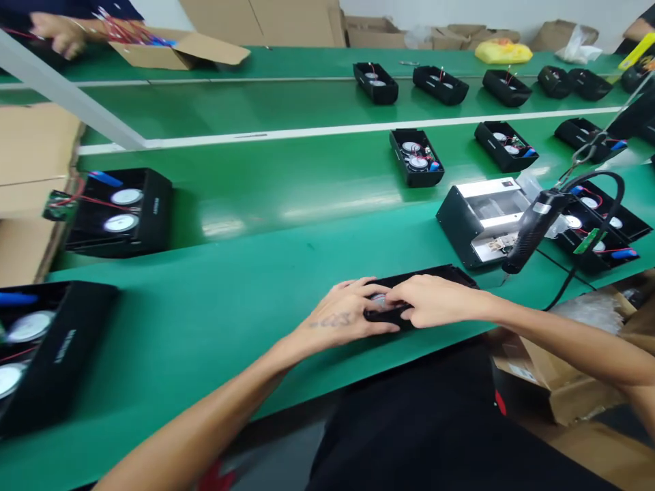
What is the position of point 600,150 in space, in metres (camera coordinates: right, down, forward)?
(0.843, -0.421, 0.422)

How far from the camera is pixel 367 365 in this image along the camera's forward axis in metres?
0.35

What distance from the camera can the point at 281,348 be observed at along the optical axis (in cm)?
27.6

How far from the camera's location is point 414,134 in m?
0.54

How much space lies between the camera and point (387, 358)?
1.117 feet

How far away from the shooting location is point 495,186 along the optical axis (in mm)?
304

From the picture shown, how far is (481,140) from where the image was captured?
53.8 centimetres

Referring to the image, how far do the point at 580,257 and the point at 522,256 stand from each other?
0.27 metres

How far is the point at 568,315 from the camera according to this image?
1.763 ft

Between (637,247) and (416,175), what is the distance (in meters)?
0.64

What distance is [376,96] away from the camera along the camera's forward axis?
28.28 inches

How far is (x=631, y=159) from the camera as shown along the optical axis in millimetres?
419

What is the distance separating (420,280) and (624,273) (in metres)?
0.56

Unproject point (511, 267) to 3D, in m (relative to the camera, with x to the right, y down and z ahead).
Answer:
(0.306, 0.053, 0.289)

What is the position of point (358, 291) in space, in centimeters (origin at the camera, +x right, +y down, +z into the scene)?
(4.3, 8.8, 32.1)

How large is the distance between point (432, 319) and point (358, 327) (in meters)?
0.10
